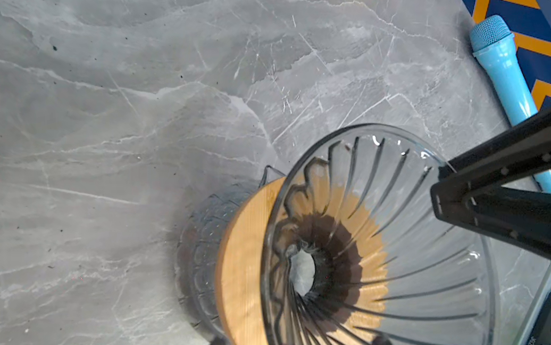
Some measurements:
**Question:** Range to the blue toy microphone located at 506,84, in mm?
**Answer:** Looks like 436 millimetres.

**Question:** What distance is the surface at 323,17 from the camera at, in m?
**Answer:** The depth is 0.362 metres.

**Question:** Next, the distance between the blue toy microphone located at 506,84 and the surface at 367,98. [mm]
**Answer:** Approximately 215 millimetres.

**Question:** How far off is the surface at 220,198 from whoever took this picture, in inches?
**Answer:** It's roughly 11.3 inches from the lens.

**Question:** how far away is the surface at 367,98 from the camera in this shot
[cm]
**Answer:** It's roughly 36.8 centimetres from the lens.

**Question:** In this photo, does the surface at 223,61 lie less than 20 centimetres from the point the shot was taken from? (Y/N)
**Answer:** N

